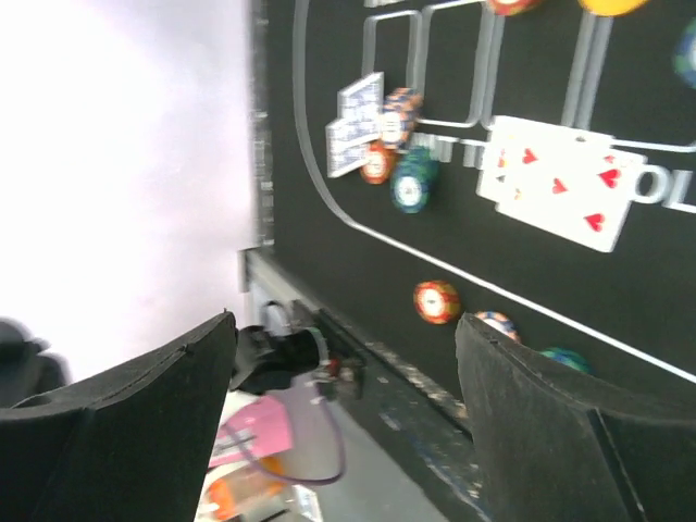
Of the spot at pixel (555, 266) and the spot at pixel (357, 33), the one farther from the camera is the spot at pixel (357, 33).
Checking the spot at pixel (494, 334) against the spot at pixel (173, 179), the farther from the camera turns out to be the spot at pixel (173, 179).
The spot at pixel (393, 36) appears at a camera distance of 40 centimetres.
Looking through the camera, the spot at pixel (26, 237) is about 64 centimetres away.
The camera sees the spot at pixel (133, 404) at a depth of 8 centimetres.
